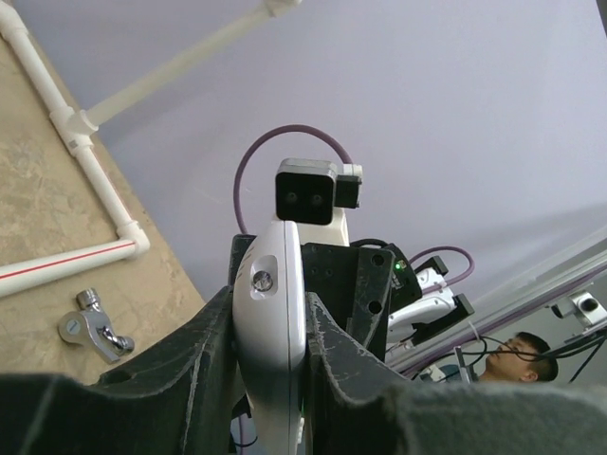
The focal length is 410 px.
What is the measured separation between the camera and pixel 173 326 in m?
0.59

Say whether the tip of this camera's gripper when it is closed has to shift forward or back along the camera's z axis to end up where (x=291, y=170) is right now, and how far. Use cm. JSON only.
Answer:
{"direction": "forward", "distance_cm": 13.4}

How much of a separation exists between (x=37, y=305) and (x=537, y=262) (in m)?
0.90

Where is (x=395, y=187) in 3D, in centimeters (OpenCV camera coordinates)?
(18.1, -8.0, 81.5)

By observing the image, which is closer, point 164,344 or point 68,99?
point 164,344

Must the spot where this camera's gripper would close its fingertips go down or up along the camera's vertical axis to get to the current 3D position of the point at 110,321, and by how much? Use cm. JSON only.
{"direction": "down", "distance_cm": 8.4}

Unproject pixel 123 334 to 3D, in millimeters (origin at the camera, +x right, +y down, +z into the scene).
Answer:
(-212, 126, 472)

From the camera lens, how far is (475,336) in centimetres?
79.3

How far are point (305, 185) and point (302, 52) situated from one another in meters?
0.55

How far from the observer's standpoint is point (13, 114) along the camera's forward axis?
496 mm

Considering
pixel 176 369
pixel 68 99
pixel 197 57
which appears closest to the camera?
pixel 176 369

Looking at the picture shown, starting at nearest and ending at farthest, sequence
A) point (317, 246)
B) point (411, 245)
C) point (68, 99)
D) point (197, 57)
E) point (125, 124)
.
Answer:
point (317, 246) < point (197, 57) < point (68, 99) < point (125, 124) < point (411, 245)

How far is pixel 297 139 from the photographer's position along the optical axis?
2.551 ft

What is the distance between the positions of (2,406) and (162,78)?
596mm

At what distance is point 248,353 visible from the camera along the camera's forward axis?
100 mm

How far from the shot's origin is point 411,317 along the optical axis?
0.49 meters

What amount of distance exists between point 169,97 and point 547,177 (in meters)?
0.76

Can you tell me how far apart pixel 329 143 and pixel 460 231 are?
0.33 metres

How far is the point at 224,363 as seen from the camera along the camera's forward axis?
0.10 m

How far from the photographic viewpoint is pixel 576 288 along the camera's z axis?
0.80 metres

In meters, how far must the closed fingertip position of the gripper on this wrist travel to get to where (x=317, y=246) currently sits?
0.13

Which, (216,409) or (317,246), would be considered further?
(317,246)

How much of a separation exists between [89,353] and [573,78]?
93.8cm

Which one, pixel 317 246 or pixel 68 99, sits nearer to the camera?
pixel 317 246

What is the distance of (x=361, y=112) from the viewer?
77.9 centimetres

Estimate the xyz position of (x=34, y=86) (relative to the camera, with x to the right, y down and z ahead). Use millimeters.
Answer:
(-389, -203, 573)

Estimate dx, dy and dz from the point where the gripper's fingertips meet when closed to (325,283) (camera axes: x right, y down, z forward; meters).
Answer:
(0.026, 0.012, 0.120)
